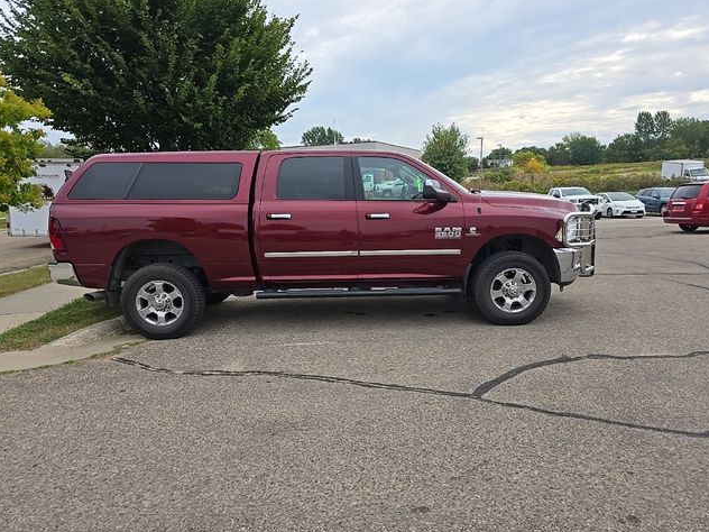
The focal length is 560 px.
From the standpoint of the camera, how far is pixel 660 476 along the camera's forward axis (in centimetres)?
306

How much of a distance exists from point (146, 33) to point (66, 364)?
9.47 metres

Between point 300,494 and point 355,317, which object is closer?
point 300,494

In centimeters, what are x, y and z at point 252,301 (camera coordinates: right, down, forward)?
(-149, 52, 832)

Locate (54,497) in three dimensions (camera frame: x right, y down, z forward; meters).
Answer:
(-1.61, 1.24, 3.03)

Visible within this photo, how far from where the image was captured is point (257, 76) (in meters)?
13.9

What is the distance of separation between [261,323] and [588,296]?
454 centimetres

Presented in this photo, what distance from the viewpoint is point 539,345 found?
5567 millimetres

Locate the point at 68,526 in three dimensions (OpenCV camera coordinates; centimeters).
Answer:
(-139, 127, 276)

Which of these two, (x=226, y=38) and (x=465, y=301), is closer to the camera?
(x=465, y=301)

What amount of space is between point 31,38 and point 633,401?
14064 mm

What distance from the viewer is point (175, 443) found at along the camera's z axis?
363 centimetres

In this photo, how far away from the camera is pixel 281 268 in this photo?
6.28 m

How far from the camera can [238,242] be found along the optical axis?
243 inches

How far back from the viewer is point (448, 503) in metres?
2.86

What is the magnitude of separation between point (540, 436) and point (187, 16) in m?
12.5

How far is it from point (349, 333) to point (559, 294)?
3635 millimetres

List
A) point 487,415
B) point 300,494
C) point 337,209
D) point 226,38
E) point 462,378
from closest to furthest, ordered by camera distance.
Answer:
point 300,494, point 487,415, point 462,378, point 337,209, point 226,38

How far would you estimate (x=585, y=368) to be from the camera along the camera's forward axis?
482 centimetres

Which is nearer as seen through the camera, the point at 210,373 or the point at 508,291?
the point at 210,373

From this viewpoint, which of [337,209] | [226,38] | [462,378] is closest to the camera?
[462,378]

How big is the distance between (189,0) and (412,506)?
13.0m

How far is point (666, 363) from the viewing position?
491 cm
